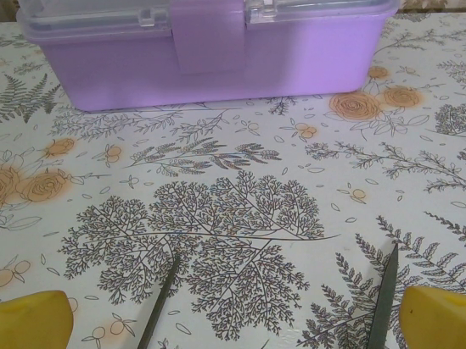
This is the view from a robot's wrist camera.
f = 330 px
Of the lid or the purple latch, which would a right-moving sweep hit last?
The purple latch.
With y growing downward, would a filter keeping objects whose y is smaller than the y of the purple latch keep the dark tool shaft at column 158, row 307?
No.
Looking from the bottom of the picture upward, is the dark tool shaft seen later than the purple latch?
No.
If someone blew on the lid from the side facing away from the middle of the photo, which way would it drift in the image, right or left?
Right.
